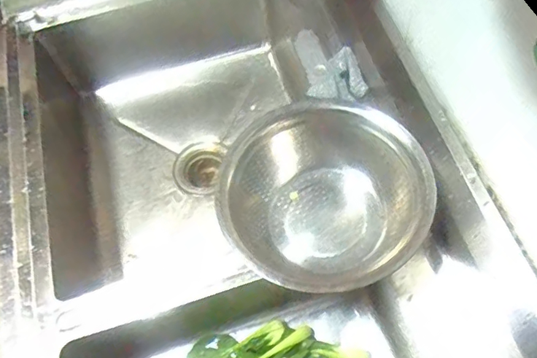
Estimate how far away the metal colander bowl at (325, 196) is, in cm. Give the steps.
Endpoints: (213, 197), (437, 196)
Physical span ~ 28.3 cm
Span in the image = sqrt((437 - 213)**2 + (197 - 196)**2) = 224 px
Focal length ~ 480 px
Depth = focal length * physical span / span in the image = 480 * 28.3 / 224 = 60.6 cm
